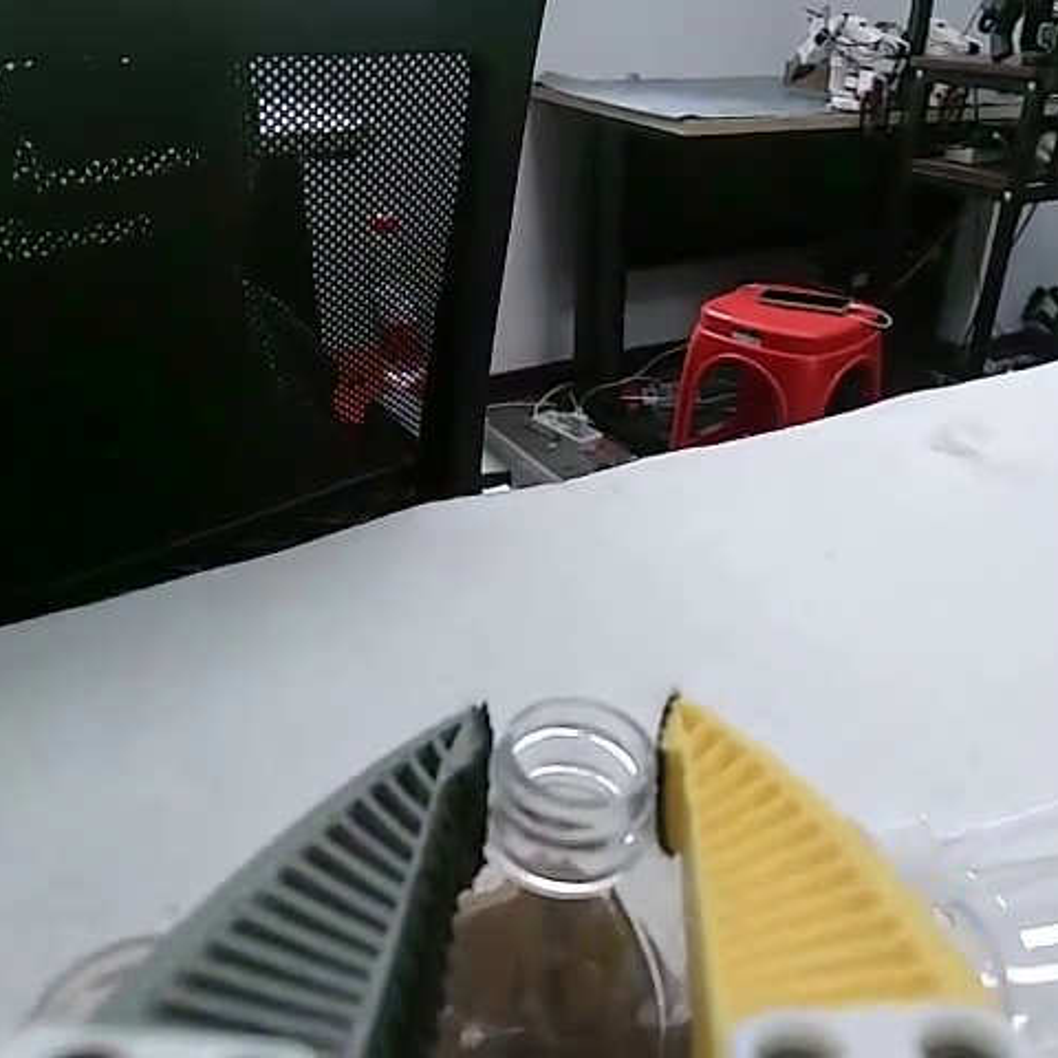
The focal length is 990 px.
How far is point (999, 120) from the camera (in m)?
1.676
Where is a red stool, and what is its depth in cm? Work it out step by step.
Location: (805, 347)
Edge pixels: (687, 363), (880, 382)
Size in pixels = √((880 − 687)² + (382 − 363)²) = 194 px
Actual size ≈ 34.0 cm
Distance = focal length × actual size ÷ size in pixels = 990 × 34.0 ÷ 194 = 173.5 cm
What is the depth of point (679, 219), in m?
2.088
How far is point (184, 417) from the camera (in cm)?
43.4
